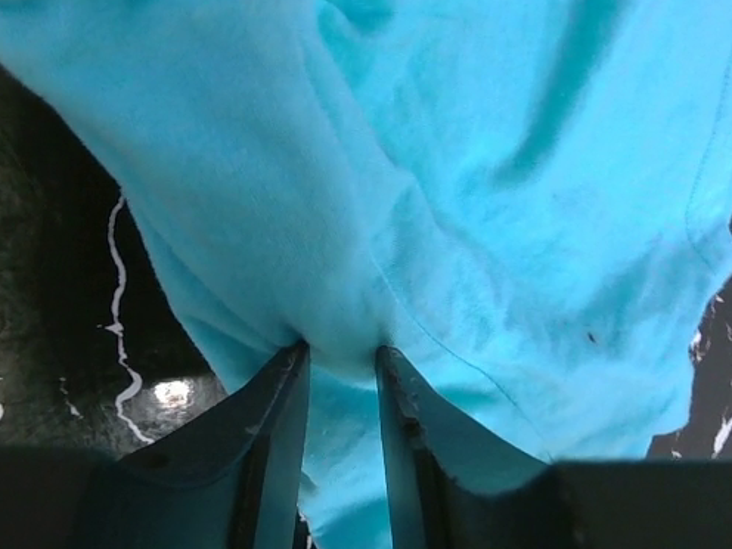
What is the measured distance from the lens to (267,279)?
0.125 m

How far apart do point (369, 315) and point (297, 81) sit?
55mm

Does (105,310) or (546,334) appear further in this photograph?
(546,334)

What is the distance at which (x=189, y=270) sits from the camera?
12.4 cm

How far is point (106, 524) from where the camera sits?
0.036 meters

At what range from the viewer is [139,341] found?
5.18 inches

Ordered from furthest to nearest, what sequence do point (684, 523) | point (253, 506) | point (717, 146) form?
point (717, 146) > point (253, 506) > point (684, 523)

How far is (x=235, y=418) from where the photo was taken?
0.090 meters

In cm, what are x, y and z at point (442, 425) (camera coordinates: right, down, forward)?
(1.2, 2.3, 8.9)

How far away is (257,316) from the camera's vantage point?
13.0 cm

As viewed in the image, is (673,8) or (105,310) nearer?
(105,310)

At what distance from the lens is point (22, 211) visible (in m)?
0.110

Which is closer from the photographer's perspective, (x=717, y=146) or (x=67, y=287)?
(x=67, y=287)

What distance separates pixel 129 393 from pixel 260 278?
0.147 feet

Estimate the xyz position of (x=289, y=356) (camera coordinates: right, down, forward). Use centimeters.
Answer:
(-1.7, 1.8, 12.7)

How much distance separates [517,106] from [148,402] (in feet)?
0.386

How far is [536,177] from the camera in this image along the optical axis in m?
0.153

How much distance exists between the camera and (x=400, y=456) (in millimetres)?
96

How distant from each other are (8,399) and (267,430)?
0.240 feet

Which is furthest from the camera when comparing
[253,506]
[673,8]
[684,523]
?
[673,8]

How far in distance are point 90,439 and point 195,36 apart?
0.313 feet

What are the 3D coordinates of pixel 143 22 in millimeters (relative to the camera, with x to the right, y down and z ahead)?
(-40, -45, 102)
